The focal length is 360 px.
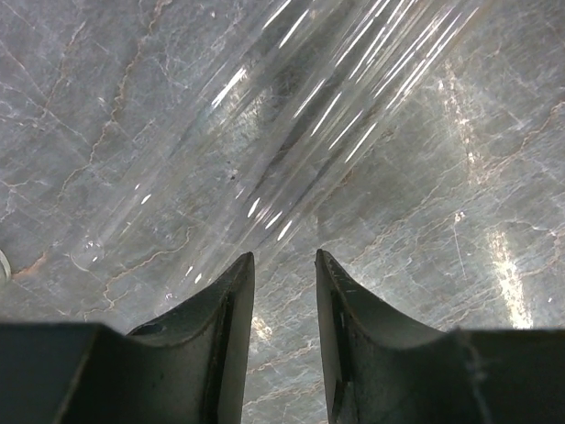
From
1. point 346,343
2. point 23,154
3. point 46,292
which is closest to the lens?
point 346,343

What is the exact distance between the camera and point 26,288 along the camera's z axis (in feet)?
0.64

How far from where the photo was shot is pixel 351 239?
0.16 m

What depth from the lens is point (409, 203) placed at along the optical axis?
14.8 centimetres

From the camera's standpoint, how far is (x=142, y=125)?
0.14 meters

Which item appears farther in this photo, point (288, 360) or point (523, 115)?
point (288, 360)

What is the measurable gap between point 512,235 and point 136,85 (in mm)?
163

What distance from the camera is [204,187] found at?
154 millimetres

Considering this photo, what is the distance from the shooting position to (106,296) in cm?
19.2

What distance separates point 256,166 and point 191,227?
0.143ft

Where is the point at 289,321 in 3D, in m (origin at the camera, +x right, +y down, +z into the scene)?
(0.004, 0.057, 0.187)

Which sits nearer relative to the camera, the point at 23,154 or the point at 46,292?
the point at 23,154

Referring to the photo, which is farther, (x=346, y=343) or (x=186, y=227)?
(x=186, y=227)

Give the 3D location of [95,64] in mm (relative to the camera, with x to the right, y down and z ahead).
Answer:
(-69, -54, 133)

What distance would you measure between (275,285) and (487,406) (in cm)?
15.0

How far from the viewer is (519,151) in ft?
0.43

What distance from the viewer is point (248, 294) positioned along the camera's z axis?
125 mm

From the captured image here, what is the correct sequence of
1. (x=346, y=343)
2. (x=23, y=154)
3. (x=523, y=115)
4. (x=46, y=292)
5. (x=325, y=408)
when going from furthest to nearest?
1. (x=325, y=408)
2. (x=46, y=292)
3. (x=23, y=154)
4. (x=523, y=115)
5. (x=346, y=343)

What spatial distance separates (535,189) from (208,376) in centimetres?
14.1

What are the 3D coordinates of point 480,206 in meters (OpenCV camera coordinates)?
(0.081, -0.002, 0.145)

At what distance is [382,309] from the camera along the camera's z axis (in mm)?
87

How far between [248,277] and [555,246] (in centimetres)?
13.2

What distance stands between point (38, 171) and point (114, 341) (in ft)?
0.50
